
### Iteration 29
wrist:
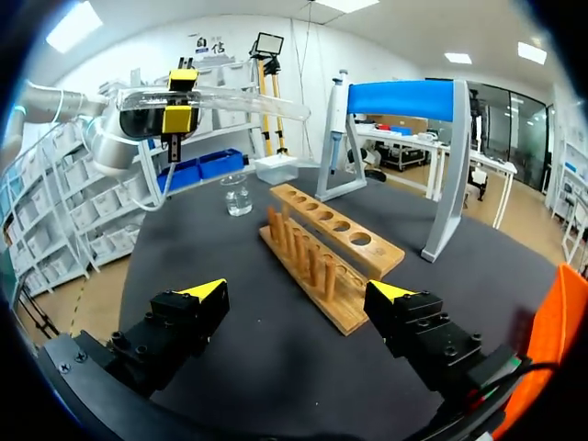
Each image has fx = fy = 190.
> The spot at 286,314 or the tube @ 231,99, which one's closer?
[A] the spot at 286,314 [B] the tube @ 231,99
[B] the tube @ 231,99
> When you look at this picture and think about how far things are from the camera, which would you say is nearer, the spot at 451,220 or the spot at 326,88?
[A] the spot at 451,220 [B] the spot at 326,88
[A] the spot at 451,220
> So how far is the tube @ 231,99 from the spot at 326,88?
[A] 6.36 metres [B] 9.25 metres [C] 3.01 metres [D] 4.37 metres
[C] 3.01 metres
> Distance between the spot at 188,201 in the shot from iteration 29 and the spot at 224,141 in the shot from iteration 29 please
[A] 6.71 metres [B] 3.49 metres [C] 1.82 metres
[C] 1.82 metres
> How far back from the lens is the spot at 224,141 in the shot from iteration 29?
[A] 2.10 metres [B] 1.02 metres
[A] 2.10 metres

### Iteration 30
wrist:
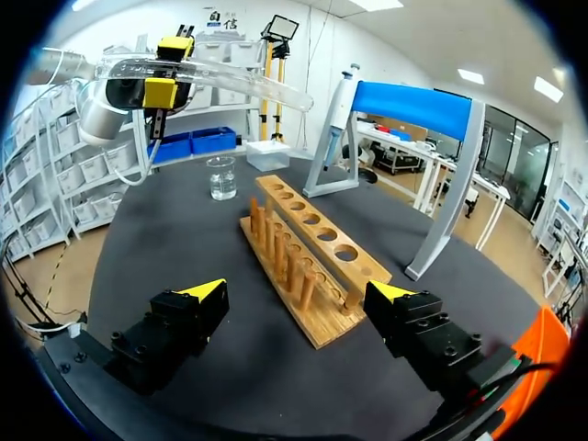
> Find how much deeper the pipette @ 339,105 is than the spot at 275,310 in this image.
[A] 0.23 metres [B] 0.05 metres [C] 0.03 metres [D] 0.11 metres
[D] 0.11 metres

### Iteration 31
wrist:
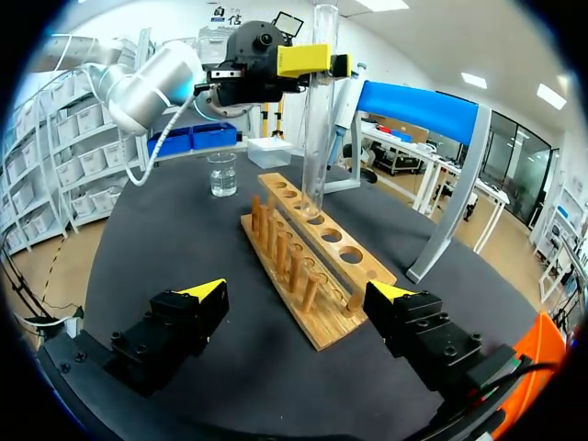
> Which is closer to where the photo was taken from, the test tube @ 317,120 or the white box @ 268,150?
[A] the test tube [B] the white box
[A] the test tube
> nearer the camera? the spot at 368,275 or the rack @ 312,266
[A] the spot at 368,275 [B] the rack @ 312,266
[A] the spot at 368,275

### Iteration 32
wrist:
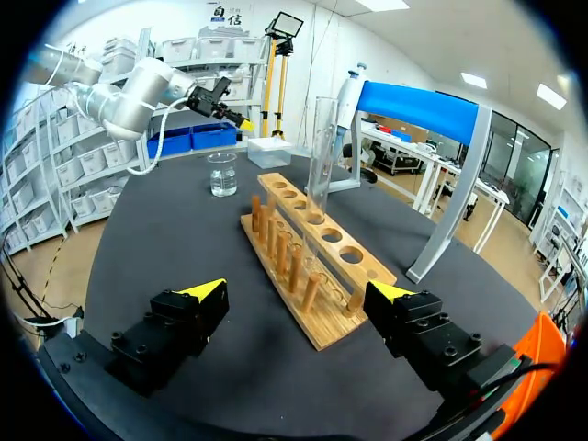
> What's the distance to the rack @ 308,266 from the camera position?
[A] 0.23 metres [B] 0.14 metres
[A] 0.23 metres
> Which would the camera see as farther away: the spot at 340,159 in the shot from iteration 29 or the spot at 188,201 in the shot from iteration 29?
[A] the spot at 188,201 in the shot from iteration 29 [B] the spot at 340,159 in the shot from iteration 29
[B] the spot at 340,159 in the shot from iteration 29
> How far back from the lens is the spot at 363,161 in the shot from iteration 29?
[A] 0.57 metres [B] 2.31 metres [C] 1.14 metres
[B] 2.31 metres
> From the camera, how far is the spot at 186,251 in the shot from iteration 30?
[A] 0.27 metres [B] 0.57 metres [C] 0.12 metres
[A] 0.27 metres
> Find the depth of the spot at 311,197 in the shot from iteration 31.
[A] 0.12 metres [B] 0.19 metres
[B] 0.19 metres
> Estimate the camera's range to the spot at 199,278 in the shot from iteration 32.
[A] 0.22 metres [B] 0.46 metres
[A] 0.22 metres
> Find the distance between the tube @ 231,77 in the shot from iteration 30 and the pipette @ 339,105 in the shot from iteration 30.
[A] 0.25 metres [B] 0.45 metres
[A] 0.25 metres
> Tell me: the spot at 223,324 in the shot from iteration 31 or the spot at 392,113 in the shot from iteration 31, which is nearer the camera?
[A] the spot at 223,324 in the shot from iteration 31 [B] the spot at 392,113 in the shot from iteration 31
[A] the spot at 223,324 in the shot from iteration 31
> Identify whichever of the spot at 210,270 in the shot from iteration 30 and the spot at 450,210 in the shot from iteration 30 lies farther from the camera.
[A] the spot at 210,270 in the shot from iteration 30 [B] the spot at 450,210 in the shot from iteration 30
[A] the spot at 210,270 in the shot from iteration 30
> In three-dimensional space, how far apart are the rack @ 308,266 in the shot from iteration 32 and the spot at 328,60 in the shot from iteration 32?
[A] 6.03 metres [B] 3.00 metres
[B] 3.00 metres
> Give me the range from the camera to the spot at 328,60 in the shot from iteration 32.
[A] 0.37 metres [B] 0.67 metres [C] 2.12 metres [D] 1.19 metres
[C] 2.12 metres
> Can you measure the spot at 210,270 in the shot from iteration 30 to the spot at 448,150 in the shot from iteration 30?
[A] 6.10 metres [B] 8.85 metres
[A] 6.10 metres
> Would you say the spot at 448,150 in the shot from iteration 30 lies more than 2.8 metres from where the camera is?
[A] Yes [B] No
[A] Yes
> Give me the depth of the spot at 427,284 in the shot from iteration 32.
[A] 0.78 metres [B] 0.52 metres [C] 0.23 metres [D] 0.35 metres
[C] 0.23 metres
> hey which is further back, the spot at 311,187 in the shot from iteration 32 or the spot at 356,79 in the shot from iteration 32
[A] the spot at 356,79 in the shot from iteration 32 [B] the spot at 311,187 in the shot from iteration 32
[A] the spot at 356,79 in the shot from iteration 32
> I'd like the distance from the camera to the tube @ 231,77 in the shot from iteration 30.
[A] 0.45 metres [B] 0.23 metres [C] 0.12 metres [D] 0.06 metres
[C] 0.12 metres
